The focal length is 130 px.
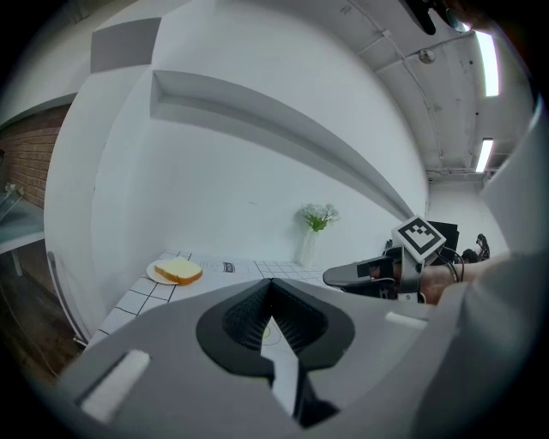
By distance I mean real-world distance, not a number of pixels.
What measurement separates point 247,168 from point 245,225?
10.67 inches

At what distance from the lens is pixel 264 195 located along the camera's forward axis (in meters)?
0.633

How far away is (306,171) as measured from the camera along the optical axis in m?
0.715

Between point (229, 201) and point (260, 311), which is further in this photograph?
point (229, 201)

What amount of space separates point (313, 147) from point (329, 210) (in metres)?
0.408

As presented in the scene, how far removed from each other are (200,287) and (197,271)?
5.3 centimetres

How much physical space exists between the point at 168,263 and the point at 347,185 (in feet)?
3.659

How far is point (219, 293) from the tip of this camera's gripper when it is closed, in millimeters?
56

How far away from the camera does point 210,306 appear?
6.2 centimetres

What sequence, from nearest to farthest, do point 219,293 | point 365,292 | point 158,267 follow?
1. point 219,293
2. point 365,292
3. point 158,267

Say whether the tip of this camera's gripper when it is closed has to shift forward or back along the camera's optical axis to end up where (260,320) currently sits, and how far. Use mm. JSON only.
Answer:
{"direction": "back", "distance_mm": 24}

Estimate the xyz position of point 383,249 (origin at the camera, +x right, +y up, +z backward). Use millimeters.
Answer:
(1383, -404, -1314)

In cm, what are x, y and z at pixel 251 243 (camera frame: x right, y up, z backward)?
(-11.0, -12.6, -63.3)

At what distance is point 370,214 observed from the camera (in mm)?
1057

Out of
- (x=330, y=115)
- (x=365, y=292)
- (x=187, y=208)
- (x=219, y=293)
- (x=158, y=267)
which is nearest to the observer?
(x=219, y=293)

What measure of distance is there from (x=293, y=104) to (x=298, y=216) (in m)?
0.568

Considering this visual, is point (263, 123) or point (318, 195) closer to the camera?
point (263, 123)

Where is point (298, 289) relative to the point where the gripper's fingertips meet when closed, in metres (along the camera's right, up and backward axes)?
(0.010, 0.001, 0.024)

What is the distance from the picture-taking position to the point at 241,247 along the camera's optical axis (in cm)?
61.4

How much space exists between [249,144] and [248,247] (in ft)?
1.664

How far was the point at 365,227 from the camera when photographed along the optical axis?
1044 millimetres

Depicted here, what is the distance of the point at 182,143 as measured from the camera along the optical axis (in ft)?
1.490

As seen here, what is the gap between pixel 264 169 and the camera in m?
0.617

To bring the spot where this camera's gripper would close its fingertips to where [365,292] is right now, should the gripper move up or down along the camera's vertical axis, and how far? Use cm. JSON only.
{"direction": "down", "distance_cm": 6.3}

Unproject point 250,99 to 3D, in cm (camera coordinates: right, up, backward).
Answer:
(-10.1, 52.5, -44.6)

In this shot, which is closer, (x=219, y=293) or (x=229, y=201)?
(x=219, y=293)

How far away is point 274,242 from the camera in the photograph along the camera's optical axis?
684 millimetres
